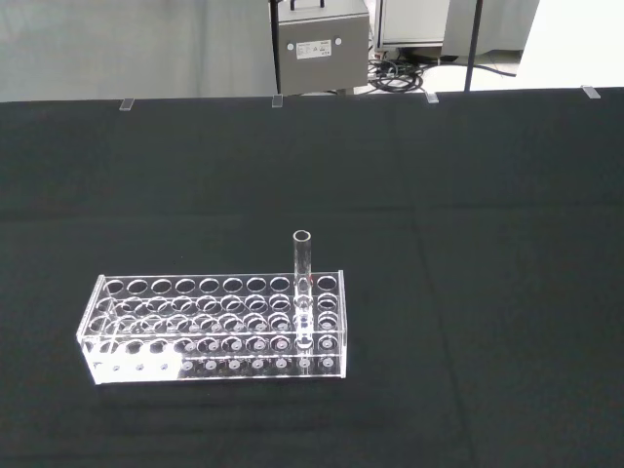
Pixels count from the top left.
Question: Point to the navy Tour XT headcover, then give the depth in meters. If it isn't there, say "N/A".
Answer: N/A

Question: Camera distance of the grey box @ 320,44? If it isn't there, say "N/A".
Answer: About 1.825 m.

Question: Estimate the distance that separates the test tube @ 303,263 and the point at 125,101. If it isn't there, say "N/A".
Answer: approx 0.643 m

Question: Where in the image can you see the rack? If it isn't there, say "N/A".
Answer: 214,326

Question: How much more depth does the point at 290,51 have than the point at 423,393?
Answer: That's about 1.212 m.

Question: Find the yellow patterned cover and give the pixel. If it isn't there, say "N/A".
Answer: N/A

